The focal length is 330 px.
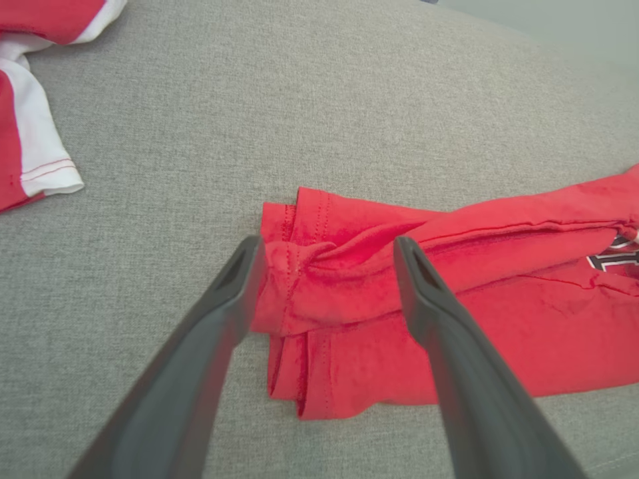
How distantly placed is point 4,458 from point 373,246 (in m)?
0.186

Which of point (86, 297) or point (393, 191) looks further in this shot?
point (393, 191)

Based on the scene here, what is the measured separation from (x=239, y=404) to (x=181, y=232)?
0.300ft

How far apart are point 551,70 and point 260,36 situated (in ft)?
1.107

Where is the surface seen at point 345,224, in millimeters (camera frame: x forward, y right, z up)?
(173, 14, 8)

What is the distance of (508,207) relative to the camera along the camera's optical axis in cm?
19.2

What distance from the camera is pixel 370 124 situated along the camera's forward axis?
0.775 feet

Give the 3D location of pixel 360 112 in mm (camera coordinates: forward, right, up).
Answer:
(239, 30, 96)

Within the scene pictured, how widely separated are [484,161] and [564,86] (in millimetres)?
206

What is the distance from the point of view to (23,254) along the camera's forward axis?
15.0 cm

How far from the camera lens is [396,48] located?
0.290m

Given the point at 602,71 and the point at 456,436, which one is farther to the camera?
the point at 602,71

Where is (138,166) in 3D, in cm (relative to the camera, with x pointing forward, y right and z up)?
(17.9, -10.2, 4.1)

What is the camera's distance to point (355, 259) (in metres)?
0.164

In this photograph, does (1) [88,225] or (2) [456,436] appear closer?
(2) [456,436]

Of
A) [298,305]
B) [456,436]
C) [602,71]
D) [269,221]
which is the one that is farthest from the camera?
[602,71]

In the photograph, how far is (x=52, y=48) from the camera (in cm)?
19.6

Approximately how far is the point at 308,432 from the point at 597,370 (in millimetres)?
191

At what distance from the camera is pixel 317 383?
153 mm

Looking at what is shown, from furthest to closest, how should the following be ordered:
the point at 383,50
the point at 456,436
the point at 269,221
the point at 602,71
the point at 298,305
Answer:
1. the point at 602,71
2. the point at 383,50
3. the point at 269,221
4. the point at 298,305
5. the point at 456,436

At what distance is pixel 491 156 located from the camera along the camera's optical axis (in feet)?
0.841

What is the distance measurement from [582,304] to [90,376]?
289 mm

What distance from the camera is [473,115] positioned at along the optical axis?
273 millimetres
